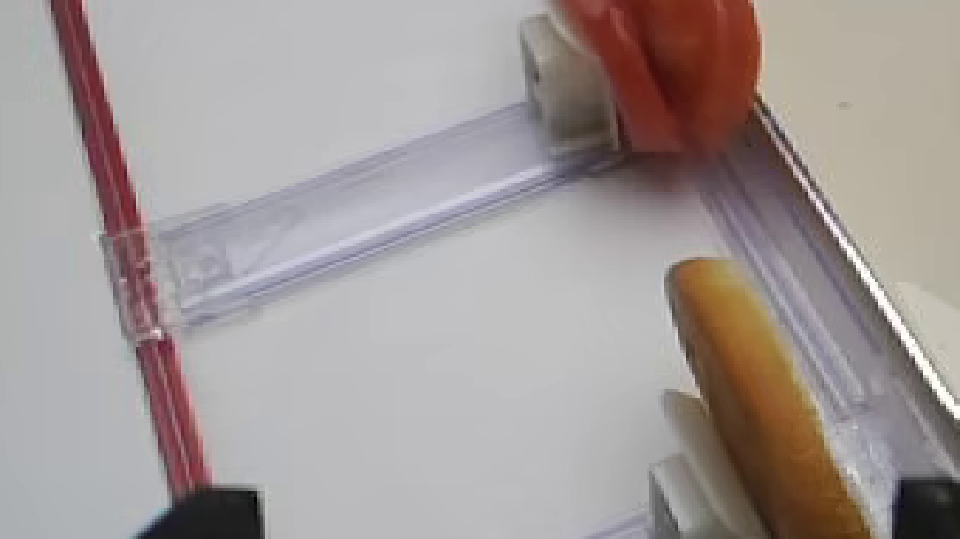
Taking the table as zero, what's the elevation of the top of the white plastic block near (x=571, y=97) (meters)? 0.044 metres
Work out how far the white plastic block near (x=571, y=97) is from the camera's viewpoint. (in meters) 0.397 metres
